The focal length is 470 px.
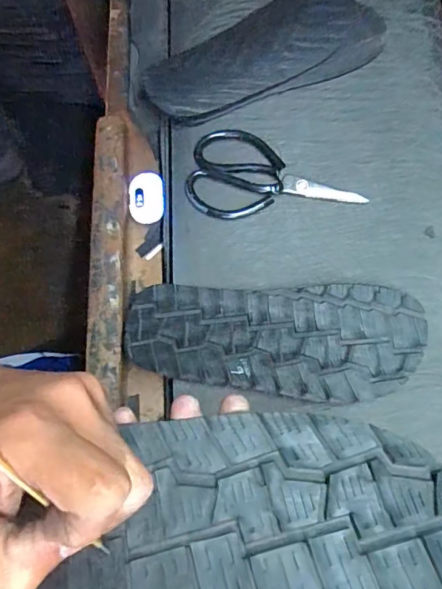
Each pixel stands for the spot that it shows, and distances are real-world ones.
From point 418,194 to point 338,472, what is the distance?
0.350 metres

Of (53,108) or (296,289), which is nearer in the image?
(296,289)

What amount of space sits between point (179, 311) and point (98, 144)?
0.227m

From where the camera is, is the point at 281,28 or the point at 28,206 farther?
the point at 28,206

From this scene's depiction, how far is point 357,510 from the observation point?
0.774 ft

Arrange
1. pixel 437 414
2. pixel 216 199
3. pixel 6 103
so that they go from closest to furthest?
pixel 437 414 < pixel 216 199 < pixel 6 103

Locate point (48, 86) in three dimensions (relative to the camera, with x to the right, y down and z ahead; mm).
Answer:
(-540, -657, 1428)

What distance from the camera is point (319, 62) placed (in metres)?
0.511

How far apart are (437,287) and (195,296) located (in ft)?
0.808

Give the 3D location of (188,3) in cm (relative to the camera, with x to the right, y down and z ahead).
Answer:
(-3.9, -36.0, 54.2)

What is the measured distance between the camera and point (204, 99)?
0.497 meters

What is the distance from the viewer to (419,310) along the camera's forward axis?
452 millimetres

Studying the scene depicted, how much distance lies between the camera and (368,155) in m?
0.502

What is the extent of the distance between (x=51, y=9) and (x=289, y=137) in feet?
3.237

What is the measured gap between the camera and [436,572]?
0.730ft

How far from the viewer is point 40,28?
1198 millimetres

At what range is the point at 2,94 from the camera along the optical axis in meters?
1.421

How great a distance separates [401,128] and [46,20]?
1083 mm

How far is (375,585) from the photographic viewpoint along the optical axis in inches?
8.62

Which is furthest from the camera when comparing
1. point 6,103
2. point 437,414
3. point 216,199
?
point 6,103

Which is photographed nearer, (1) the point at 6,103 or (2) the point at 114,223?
(2) the point at 114,223

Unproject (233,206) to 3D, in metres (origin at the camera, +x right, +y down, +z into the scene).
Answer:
(0.014, -0.095, 0.488)

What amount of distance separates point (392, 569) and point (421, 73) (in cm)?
51.1
